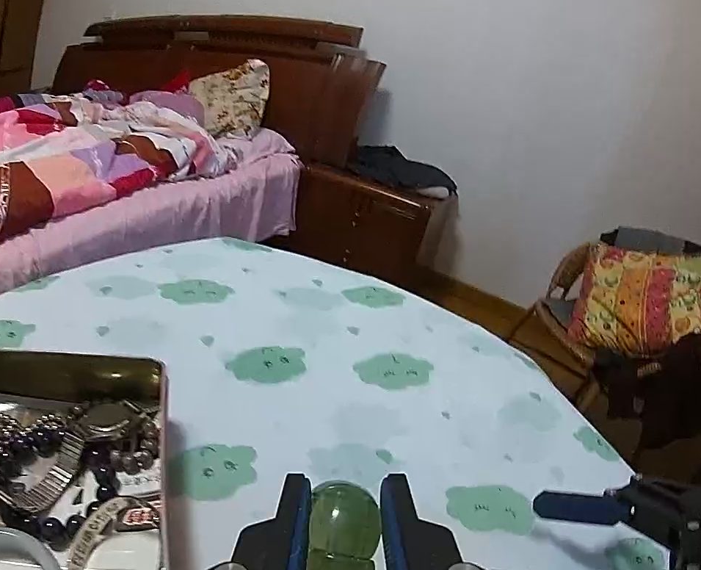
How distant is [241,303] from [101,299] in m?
0.131

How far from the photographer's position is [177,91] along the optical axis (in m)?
1.730

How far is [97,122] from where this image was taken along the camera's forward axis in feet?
4.518

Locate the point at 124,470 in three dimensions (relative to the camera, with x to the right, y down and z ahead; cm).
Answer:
(-13.1, 10.2, 22.1)

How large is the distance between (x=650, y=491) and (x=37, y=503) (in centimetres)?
34.3

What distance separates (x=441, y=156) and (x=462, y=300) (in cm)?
64.3

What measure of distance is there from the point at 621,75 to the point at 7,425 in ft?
6.840

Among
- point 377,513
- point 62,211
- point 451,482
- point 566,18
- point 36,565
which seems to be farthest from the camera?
point 566,18

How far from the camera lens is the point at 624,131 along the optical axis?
5.099ft

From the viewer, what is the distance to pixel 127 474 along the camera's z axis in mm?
219

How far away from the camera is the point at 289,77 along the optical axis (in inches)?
68.42

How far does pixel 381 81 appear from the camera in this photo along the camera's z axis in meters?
1.841

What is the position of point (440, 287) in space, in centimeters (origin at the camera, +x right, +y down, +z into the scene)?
(40.3, 0.6, 202.1)

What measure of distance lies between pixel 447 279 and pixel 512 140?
694 mm

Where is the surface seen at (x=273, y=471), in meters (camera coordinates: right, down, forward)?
(-0.047, 0.112, 0.254)

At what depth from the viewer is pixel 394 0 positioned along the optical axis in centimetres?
169.6

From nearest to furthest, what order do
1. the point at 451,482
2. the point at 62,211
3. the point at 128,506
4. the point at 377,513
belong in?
1. the point at 377,513
2. the point at 128,506
3. the point at 451,482
4. the point at 62,211

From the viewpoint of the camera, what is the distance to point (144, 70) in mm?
1945

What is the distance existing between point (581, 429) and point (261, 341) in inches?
11.43

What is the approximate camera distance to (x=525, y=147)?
1.726 metres

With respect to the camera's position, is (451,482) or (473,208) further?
(473,208)

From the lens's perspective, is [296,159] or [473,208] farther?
[473,208]

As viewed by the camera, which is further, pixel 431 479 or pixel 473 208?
pixel 473 208
